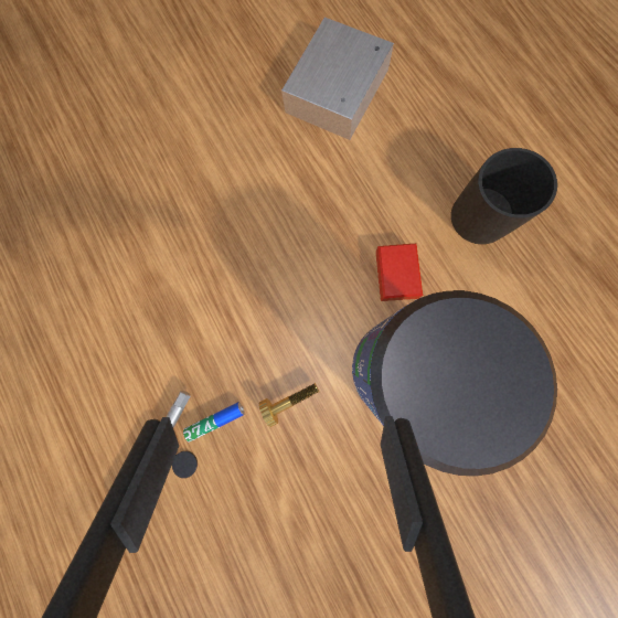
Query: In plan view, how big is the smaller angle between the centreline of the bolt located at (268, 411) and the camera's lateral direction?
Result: roughly 27 degrees
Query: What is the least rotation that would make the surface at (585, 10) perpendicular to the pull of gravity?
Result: roughly 0 degrees
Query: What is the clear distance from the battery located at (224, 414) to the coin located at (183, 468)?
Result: roughly 9 mm
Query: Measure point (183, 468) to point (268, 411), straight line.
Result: roughly 80 mm
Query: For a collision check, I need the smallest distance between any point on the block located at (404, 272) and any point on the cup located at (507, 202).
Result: roughly 36 mm
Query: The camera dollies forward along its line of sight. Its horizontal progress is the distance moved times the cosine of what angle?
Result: roughly 81 degrees
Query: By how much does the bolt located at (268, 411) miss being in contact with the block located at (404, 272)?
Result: roughly 78 mm
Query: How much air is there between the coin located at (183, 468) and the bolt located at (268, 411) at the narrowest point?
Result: roughly 61 mm
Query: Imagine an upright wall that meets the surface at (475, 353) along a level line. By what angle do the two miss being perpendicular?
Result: roughly 0 degrees
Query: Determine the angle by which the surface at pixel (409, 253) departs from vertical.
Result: roughly 89 degrees
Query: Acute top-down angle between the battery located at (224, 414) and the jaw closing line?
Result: roughly 26 degrees
